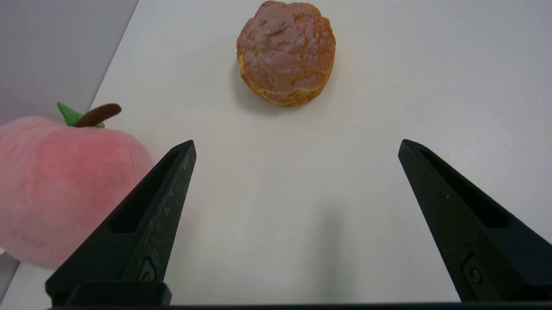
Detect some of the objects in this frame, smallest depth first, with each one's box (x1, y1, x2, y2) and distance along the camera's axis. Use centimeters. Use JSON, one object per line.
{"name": "pink peach plush toy", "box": [0, 103, 153, 269], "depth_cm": 16.6}
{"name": "brown bread bun", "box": [237, 1, 336, 106], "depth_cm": 18.0}

